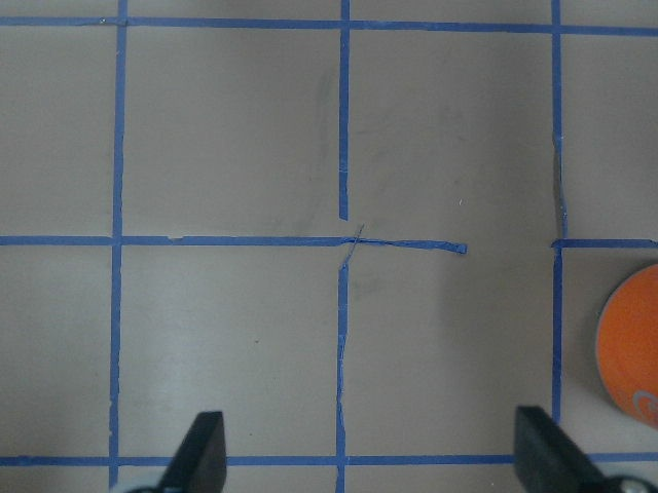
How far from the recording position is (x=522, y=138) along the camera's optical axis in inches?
20.69

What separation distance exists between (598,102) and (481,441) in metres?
0.40

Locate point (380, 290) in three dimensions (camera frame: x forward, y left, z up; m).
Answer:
(0.521, -0.055, -0.046)

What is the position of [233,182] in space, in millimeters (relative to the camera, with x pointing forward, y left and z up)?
(516, 104, 72)

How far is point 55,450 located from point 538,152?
61.7cm

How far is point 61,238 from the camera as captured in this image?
1.677 ft

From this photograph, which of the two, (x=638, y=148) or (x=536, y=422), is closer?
(x=536, y=422)

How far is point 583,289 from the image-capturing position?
0.53 meters

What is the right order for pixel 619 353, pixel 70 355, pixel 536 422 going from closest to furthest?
pixel 536 422, pixel 619 353, pixel 70 355

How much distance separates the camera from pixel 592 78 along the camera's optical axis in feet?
1.73

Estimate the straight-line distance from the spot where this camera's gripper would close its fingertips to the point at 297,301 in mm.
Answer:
361

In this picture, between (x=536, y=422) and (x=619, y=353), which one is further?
(x=619, y=353)

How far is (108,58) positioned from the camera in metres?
0.51

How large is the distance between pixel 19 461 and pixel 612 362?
2.085 ft

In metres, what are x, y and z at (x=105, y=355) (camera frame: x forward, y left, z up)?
(0.512, 0.242, -0.116)

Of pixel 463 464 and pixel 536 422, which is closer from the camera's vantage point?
pixel 536 422

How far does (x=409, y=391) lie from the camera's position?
522 mm

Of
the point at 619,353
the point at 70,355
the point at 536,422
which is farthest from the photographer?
the point at 70,355

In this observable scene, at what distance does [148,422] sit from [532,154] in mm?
510

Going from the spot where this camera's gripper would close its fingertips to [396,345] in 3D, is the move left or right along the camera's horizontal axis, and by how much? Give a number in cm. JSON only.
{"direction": "right", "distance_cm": 6.0}

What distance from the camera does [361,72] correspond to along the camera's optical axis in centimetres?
52.0

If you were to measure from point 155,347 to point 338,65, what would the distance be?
1.196 ft

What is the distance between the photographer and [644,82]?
0.53 metres

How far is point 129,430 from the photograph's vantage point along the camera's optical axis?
0.51m

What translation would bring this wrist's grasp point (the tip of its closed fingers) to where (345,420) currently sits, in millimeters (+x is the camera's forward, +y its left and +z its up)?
(359, -5, -130)

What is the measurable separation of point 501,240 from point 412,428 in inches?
8.97

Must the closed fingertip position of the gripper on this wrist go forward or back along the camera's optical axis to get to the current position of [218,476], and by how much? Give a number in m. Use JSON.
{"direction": "back", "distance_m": 0.022}
